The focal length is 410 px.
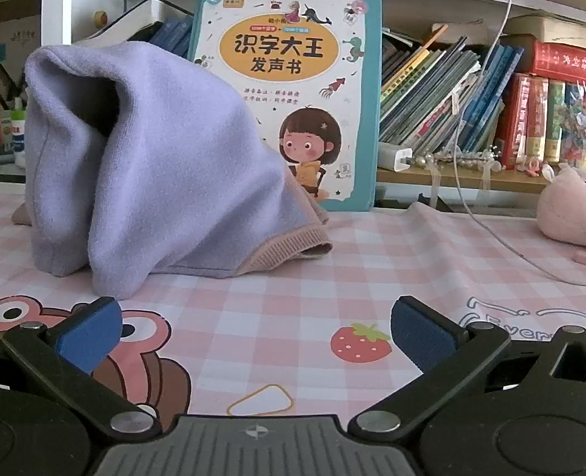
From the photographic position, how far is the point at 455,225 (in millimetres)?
441

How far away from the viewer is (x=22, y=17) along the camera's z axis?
0.679 metres

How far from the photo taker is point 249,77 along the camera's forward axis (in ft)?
1.572

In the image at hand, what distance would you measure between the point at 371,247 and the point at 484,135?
0.306 meters

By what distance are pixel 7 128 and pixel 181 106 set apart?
478 mm

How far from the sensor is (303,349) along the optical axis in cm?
24.6

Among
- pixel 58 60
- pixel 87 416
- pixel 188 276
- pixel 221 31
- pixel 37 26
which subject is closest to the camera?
pixel 87 416

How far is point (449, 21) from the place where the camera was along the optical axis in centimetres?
58.7

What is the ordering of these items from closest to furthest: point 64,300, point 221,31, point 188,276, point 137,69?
point 137,69 → point 64,300 → point 188,276 → point 221,31

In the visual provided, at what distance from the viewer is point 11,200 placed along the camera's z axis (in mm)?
449

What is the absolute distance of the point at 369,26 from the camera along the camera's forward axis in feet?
1.517

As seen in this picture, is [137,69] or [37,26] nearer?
[137,69]

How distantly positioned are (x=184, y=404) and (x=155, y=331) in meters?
0.068

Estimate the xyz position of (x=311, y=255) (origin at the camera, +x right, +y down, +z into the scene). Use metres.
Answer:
(0.016, 0.015, 0.356)

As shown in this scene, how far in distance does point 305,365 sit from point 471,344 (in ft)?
0.529

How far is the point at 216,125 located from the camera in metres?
0.318

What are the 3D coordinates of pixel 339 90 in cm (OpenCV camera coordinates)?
(5.7, -17.1, 47.0)

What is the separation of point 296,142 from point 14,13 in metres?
0.674

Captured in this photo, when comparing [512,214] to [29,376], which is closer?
[29,376]

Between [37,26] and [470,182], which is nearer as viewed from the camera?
[470,182]

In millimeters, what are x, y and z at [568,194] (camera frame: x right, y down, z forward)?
(308, -40, 393)

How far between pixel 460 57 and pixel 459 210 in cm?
21.4

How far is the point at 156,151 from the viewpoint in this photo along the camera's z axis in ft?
0.913
